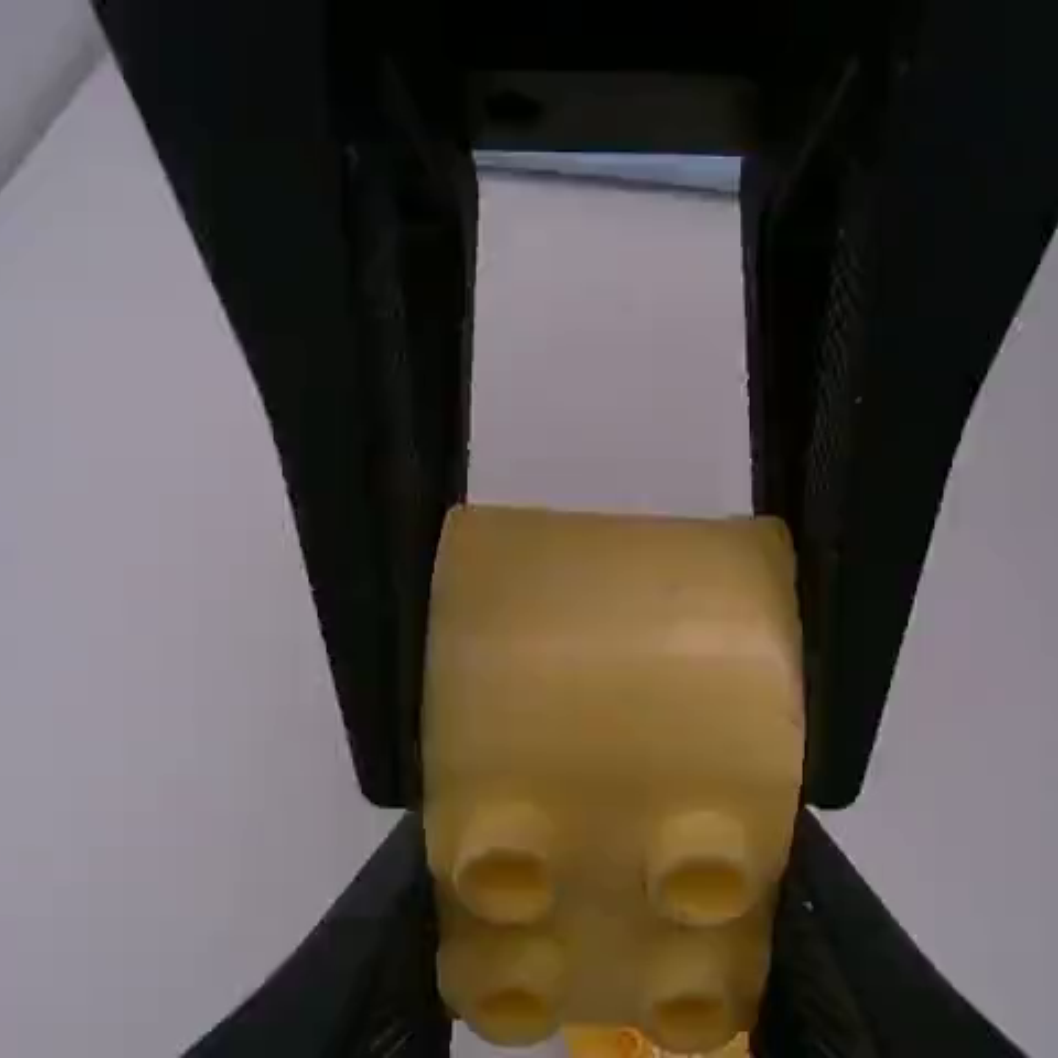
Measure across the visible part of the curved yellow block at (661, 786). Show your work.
True size: about 3.1 cm
Endpoints: (423, 776), (798, 792)
Apparent size = sqrt((798 - 423)^2 + (792 - 776)^2) = 375 px
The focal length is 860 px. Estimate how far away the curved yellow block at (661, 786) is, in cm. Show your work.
Distance = focal length * true size / apparent size = 860 * 3.1 / 375 = 7.1 cm
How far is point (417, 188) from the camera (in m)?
0.09
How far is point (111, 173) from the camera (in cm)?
49.3
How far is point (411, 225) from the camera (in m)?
0.09
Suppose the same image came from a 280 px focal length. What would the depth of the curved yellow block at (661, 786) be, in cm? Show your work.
Distance = focal length * true size / apparent size = 280 * 3.1 / 375 = 2.3 cm
